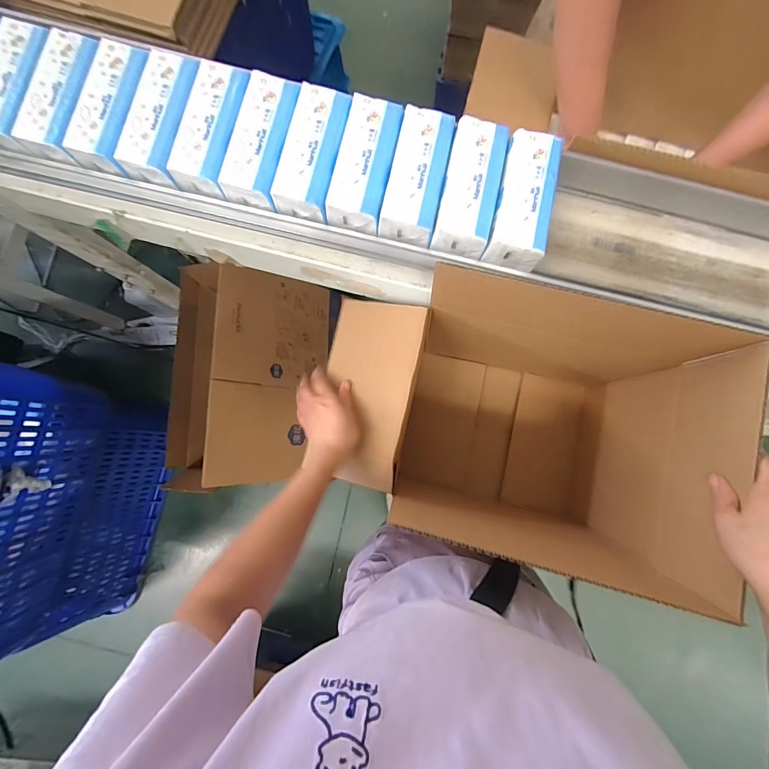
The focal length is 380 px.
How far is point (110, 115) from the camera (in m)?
0.417
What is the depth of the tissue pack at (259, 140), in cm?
43.4
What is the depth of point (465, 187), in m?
0.415
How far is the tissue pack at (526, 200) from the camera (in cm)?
43.5
